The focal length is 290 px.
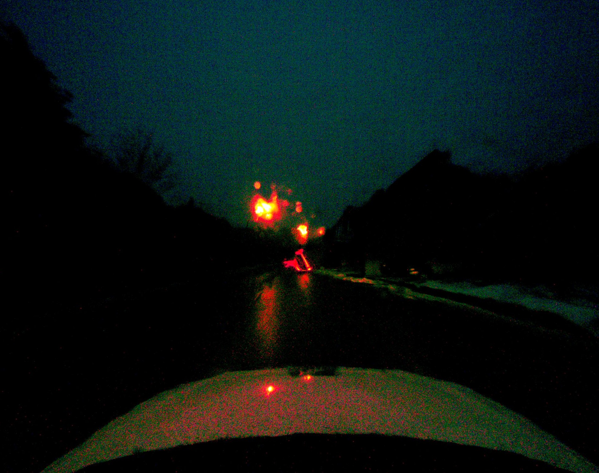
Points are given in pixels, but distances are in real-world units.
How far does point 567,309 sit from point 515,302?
55.9 inches

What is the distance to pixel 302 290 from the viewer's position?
13628mm

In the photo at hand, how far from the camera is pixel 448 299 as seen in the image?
9.63 meters

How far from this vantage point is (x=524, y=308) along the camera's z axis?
762 cm

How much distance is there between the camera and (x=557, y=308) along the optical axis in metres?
6.97

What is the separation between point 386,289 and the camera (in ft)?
45.1

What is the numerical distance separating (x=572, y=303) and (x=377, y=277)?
41.9 ft

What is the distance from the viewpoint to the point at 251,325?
672cm

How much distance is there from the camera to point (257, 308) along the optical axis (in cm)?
892

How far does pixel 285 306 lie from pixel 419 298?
4.97 metres

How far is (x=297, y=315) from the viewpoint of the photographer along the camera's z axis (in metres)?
7.56

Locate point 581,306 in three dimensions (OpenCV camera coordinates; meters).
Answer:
(7.14, 1.72, 7.03)

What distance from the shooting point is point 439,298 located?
10.1 meters

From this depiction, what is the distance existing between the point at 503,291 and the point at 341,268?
20.6 m

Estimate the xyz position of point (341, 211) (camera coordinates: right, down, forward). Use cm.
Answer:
(520, -298, 3564)

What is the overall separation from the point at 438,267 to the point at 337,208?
20.6 meters

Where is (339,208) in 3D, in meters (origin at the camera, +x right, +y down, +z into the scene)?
(5.03, -3.46, 36.32)
